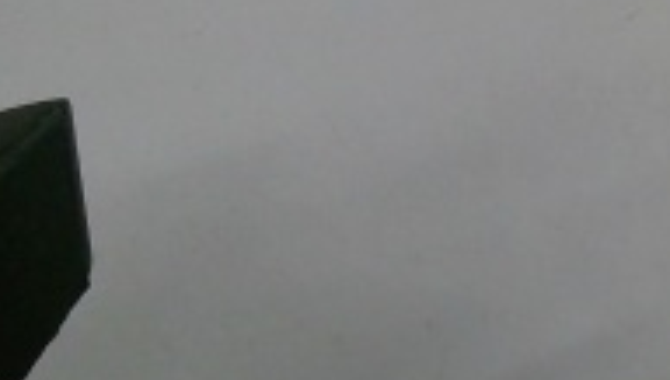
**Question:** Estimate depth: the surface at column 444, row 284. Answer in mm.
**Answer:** 149 mm.

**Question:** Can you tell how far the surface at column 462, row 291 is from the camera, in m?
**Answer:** 0.148 m.

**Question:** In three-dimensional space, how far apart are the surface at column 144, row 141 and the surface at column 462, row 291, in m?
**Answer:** 0.072 m.

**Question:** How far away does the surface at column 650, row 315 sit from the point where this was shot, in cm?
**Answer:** 14.7 cm.

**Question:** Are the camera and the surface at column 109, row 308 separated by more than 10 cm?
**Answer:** Yes.

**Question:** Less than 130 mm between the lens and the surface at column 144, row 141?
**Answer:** No.

